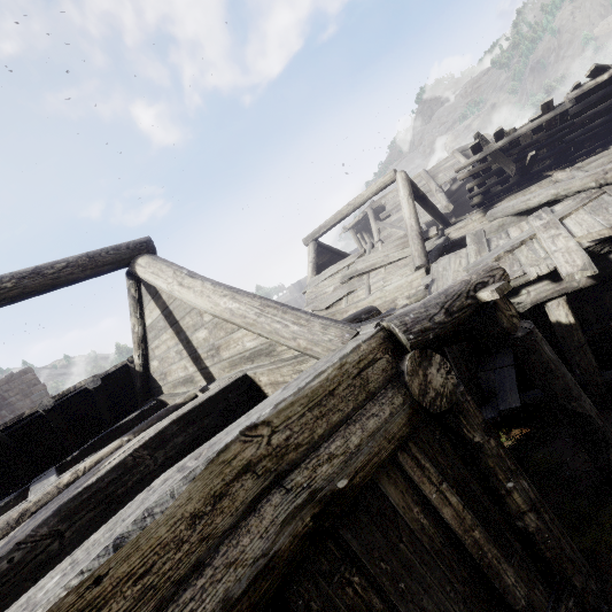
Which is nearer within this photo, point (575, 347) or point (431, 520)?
point (431, 520)

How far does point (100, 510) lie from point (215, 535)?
7.40 ft

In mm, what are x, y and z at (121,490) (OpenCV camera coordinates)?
(-1809, 1823, 3762)

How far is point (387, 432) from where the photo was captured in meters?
2.73

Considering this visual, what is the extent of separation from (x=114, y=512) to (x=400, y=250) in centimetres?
1000

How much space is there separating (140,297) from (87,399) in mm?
3079

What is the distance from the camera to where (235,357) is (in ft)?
17.1

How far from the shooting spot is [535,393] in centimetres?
777

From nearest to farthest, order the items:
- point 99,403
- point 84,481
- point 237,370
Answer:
point 84,481 < point 237,370 < point 99,403

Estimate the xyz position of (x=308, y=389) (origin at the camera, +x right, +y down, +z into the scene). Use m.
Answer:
(0.02, 0.59, 2.61)

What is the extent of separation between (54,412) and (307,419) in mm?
7228

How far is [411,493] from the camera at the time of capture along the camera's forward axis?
9.21 ft

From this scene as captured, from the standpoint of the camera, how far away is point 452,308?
360 centimetres

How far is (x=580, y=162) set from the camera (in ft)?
42.9

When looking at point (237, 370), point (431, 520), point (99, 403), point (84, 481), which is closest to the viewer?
point (431, 520)

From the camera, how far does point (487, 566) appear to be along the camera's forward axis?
285cm

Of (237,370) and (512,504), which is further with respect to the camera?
(237,370)

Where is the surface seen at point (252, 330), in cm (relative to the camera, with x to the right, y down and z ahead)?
(-60, 27, 419)

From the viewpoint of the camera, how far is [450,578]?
2758 mm

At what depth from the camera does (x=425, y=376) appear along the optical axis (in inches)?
120

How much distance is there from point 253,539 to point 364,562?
85 cm

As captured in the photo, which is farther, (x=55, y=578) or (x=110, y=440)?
(x=110, y=440)

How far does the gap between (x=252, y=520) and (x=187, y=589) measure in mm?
420
